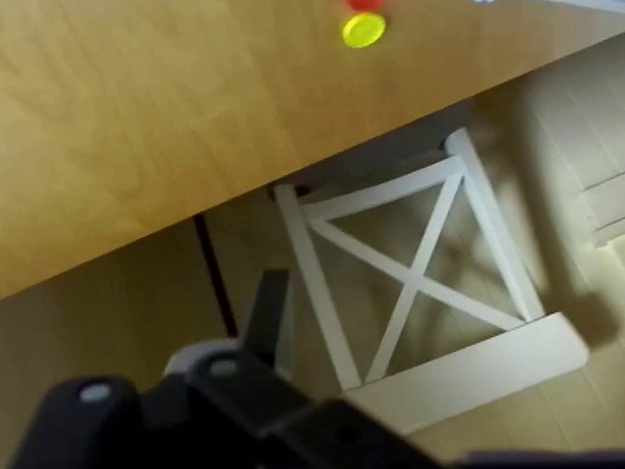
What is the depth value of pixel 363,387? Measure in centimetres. 121
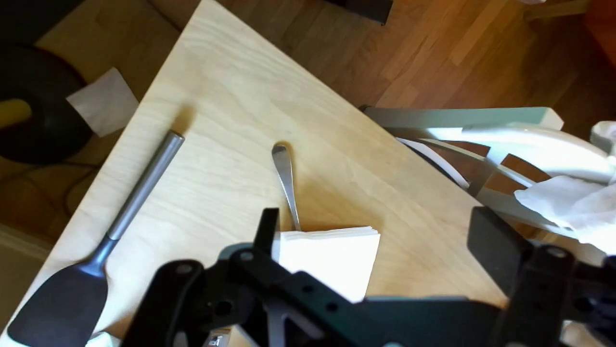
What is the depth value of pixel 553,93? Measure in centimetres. 142
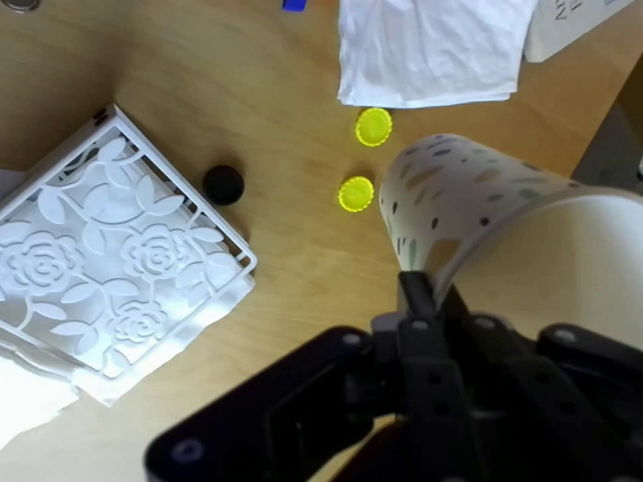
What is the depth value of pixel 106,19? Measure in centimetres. 32
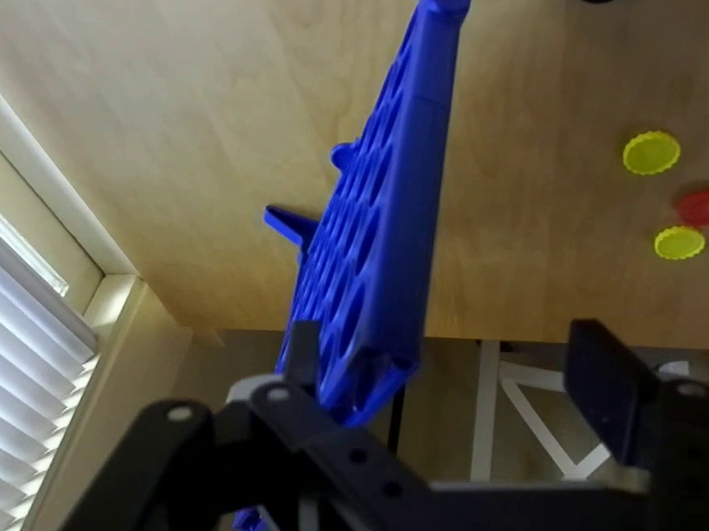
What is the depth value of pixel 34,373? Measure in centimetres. 55
